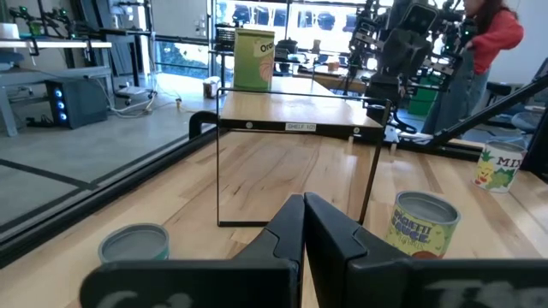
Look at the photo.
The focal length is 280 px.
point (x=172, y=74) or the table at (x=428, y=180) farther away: Point (x=172, y=74).
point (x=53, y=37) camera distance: 3.00m.
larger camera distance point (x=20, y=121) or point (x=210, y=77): Point (x=210, y=77).
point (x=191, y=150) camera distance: 0.57m.
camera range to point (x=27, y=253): 0.30m.
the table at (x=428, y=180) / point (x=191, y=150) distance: 0.48m.
